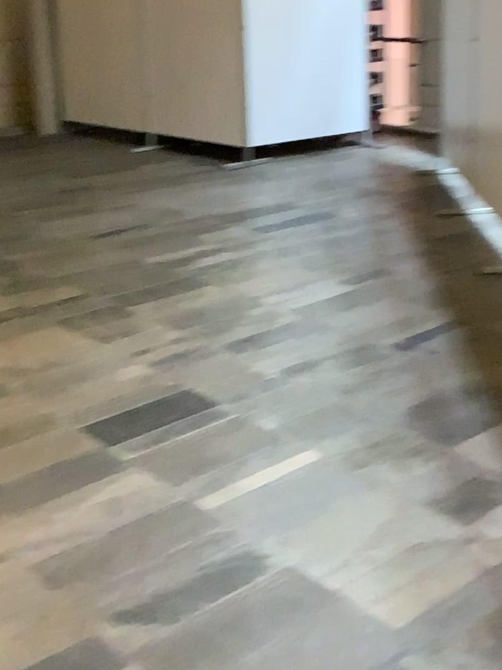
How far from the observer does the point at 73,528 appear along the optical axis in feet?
9.41

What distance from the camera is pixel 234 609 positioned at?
8.20 feet

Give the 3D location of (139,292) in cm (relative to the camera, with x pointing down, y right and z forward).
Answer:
(-20, -52, 474)

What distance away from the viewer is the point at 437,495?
294 centimetres

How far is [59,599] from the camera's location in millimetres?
2566

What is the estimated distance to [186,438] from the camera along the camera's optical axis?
3.36m

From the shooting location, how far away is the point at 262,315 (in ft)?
14.5

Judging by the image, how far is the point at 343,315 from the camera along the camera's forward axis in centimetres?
439

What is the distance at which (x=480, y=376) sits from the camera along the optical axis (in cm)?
374

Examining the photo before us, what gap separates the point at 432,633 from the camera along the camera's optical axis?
2379 mm
